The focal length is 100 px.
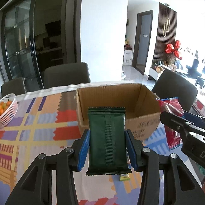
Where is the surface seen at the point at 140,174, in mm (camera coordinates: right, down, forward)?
(112, 217, 215)

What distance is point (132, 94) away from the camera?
345 mm

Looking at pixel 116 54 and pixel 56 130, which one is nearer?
pixel 56 130

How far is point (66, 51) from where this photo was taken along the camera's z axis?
1298 millimetres

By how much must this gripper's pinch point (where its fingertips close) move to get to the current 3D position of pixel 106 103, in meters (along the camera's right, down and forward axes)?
(0.008, -0.038, 0.218)

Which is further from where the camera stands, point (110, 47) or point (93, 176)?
point (110, 47)

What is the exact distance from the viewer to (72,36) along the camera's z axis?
1.087m

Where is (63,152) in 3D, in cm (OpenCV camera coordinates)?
(-3.3, 4.2, 6.9)

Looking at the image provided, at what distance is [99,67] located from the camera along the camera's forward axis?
52.55 inches

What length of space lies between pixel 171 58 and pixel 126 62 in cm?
173.0

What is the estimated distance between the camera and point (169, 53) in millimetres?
1840

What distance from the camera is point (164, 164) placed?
0.055 metres

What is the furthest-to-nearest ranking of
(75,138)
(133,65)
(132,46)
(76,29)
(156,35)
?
1. (133,65)
2. (132,46)
3. (156,35)
4. (76,29)
5. (75,138)

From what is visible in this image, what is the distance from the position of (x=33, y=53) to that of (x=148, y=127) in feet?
5.405

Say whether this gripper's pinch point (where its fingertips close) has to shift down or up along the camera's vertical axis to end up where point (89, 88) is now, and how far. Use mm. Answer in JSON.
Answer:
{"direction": "up", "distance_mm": 85}

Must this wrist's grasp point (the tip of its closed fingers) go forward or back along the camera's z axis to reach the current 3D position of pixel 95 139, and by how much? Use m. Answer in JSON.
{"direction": "back", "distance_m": 0.018}

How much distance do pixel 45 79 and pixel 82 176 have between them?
0.706 m

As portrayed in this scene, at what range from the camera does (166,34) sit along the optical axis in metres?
1.581

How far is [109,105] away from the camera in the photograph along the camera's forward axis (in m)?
0.355

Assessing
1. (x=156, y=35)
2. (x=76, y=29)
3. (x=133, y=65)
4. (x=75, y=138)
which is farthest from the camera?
(x=133, y=65)

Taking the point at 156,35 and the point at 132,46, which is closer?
the point at 156,35

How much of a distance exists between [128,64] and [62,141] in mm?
3646

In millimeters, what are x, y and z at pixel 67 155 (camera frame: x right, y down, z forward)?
(-29, 42, 67)

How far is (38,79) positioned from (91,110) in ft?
5.427

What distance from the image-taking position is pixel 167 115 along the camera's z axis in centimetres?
10.8

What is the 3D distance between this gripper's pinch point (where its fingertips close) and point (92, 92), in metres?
0.195

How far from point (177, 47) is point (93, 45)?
2.322 metres
